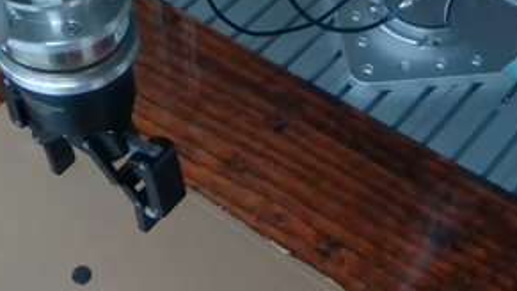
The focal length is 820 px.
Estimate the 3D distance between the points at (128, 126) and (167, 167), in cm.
3.8
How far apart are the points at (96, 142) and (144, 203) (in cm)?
5.5
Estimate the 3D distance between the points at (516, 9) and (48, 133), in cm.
51.0
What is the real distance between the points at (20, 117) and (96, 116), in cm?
12.1
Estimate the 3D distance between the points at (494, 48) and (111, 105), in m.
0.533
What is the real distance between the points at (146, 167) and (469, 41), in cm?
53.4
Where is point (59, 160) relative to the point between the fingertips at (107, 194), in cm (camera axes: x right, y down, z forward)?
-3.8, -2.7, 0.0
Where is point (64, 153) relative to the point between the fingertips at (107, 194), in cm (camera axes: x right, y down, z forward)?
-3.4, -3.2, 0.1
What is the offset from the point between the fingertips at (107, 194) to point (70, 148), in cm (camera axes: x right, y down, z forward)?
-3.0, -3.7, 0.3
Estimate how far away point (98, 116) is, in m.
0.524
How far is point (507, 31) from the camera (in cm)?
86.8
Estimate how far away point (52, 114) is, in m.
0.517
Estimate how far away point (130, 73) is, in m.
0.529
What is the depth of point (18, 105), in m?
0.602
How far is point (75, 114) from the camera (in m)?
0.516
